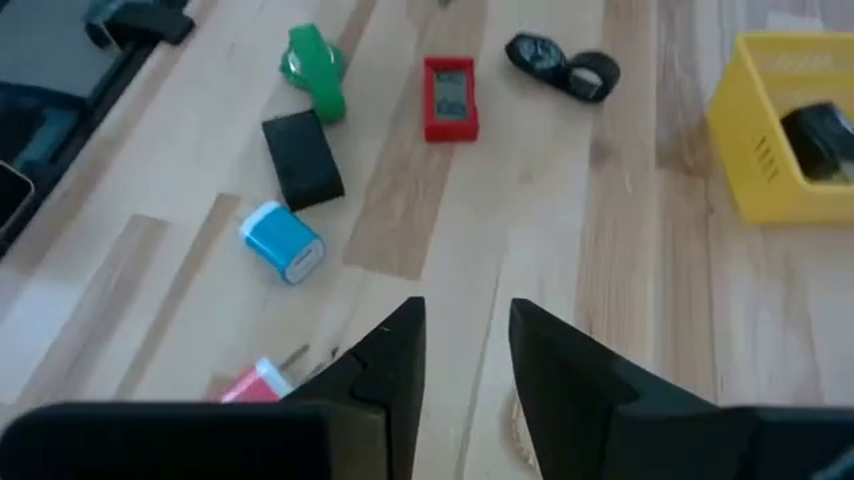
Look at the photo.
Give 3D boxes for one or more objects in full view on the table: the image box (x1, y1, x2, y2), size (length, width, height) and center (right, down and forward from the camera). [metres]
1. blue pencil sharpener: [240, 201, 326, 284]; [0.038, 0.027, 0.030]; [-0.076, 0.004, 0.236] m
2. green wristwatch: [280, 24, 346, 123]; [0.065, 0.042, 0.037]; [-0.071, -0.106, 0.284] m
3. red digital timer: [423, 57, 479, 143]; [0.062, 0.034, 0.017]; [0.015, -0.092, 0.292] m
4. black wristwatch: [504, 33, 620, 104]; [0.077, 0.029, 0.028]; [0.091, -0.118, 0.301] m

